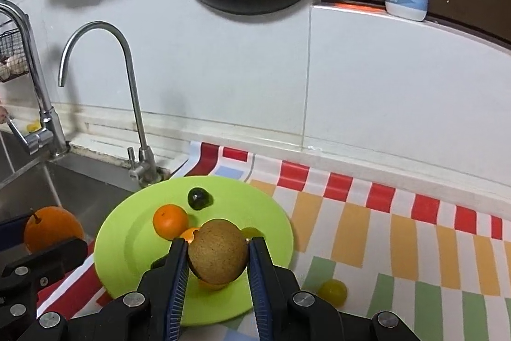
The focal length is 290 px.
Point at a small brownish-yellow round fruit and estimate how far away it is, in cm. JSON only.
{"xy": [217, 252], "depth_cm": 10.4}
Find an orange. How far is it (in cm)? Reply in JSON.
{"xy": [50, 225], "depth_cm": 16.3}
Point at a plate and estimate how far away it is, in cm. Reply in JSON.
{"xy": [127, 242], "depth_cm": 30.9}
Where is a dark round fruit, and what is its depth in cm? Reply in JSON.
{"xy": [199, 198], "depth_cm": 35.0}
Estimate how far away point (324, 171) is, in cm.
38.9
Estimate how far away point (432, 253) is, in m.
0.27
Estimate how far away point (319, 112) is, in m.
0.37
